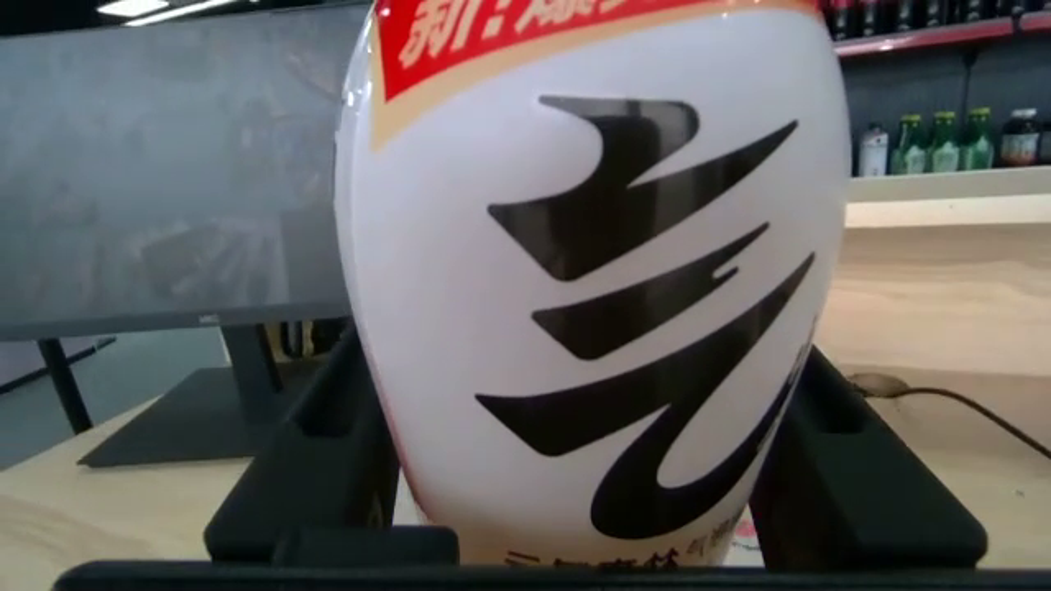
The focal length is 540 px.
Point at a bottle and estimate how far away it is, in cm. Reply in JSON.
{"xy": [588, 270], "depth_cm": 5.8}
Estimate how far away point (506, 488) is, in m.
0.074
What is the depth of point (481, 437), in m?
0.070
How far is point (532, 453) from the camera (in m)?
0.070
